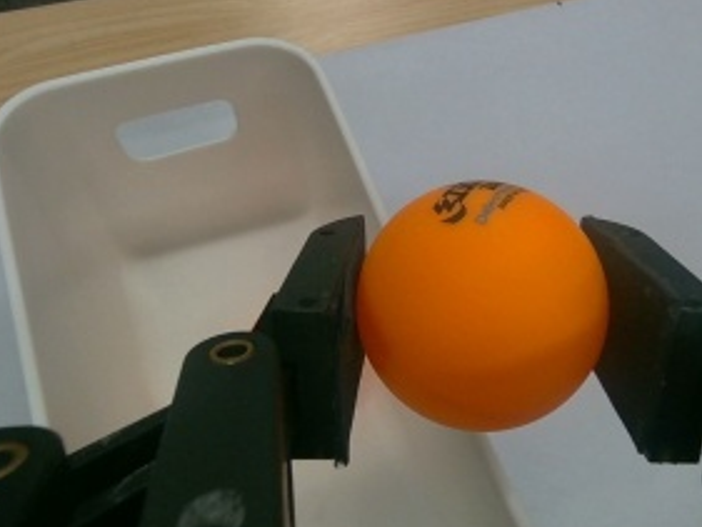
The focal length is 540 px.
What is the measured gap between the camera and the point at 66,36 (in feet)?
1.109

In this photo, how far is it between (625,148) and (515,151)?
0.209 ft

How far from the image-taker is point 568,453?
0.721 feet

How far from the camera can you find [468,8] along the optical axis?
35.4 cm

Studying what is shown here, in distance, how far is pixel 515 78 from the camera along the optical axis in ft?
0.995

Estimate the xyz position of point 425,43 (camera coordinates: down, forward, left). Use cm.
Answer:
(-12.9, 31.3, -4.5)

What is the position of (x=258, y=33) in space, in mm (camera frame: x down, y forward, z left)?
(-142, 342, 56)

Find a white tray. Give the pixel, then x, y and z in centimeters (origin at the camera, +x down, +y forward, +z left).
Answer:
(38,143), at (-3.7, 18.0, 9.6)

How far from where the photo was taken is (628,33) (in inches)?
12.55

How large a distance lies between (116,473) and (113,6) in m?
0.354

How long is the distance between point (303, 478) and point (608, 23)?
315 mm

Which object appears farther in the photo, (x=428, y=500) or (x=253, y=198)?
(x=253, y=198)

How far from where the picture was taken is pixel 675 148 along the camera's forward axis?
0.284m

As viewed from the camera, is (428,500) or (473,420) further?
(428,500)

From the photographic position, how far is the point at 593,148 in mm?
283

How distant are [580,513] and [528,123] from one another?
0.196 m

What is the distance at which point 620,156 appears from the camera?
0.924ft

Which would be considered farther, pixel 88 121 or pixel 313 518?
pixel 313 518

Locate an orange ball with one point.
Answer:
[483, 305]
